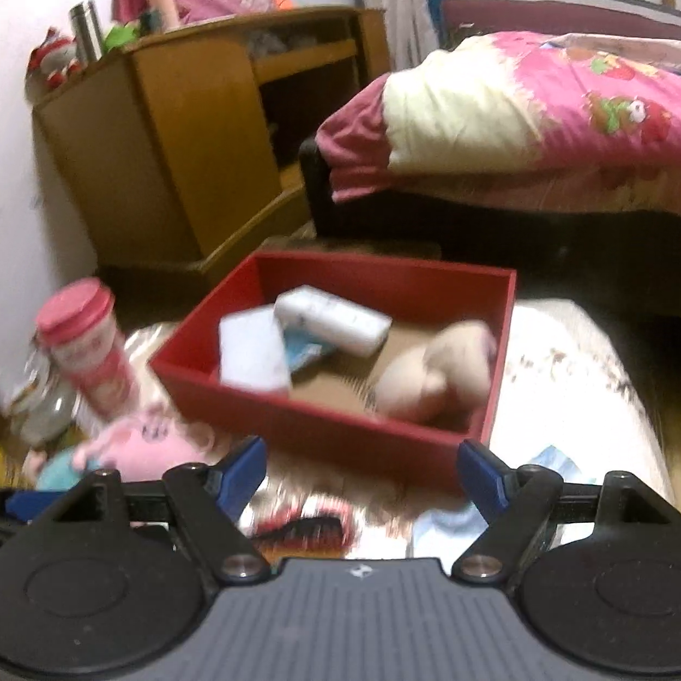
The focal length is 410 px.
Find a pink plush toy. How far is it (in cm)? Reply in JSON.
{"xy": [446, 374], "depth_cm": 26.3}
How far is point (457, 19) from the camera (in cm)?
187.6
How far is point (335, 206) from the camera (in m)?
0.535
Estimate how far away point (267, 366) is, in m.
0.336
